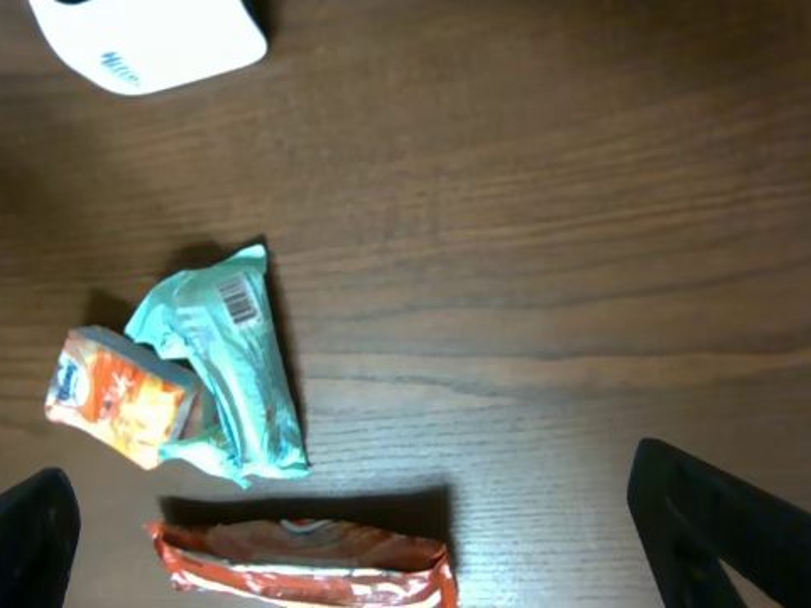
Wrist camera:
- Which direction, right or left, do you sweep the white barcode scanner seen at (x=144, y=44) to get it closer to the gripper, as the camera sees it?
- Right
- If you were aiming the camera, would you swing it left or right to put the white barcode scanner seen at (x=144, y=44) dead centre?
- Left
- After the wrist spins the camera 360 degrees about its viewing axis, where does the green packet seen at (x=203, y=320) appear, left or right?
- Left
